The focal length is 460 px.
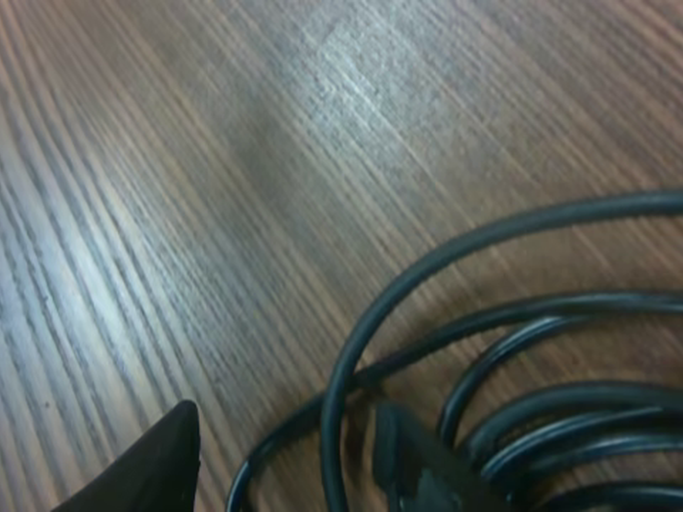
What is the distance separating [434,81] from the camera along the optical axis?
0.108 metres

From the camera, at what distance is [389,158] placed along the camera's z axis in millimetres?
108

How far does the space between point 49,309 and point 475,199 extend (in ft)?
0.385

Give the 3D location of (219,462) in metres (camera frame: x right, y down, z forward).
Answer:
(-0.029, 0.049, 0.107)

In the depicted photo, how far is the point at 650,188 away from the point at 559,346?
0.117 feet

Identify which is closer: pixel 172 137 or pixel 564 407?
pixel 564 407

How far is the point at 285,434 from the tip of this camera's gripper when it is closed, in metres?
0.012

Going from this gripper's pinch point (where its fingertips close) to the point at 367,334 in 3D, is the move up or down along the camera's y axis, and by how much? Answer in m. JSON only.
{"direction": "up", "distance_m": 0.017}

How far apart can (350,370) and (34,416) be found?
0.092m

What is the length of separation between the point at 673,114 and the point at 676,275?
0.032 metres

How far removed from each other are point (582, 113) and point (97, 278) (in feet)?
0.408

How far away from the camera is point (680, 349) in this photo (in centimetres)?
9.2

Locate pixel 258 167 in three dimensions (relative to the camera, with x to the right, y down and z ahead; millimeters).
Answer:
(-21, -22, 115)

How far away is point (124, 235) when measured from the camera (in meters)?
0.121

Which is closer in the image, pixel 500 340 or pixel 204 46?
pixel 500 340

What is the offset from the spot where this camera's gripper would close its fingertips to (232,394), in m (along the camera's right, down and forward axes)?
(-0.016, -0.001, 0.015)

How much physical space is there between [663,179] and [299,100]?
3.13 inches

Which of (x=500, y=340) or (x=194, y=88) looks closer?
(x=500, y=340)

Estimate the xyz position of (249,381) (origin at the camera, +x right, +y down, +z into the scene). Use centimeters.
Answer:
(-2.2, 3.0, 10.9)

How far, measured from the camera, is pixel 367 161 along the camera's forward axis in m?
0.109

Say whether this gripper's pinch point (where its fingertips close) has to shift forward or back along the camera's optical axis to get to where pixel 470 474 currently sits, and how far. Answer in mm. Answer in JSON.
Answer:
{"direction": "back", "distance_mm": 27}

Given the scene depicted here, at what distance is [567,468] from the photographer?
3.59 inches

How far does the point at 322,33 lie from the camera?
11.6 centimetres

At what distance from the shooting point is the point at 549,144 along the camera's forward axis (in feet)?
0.334

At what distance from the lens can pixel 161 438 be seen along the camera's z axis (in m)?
0.072
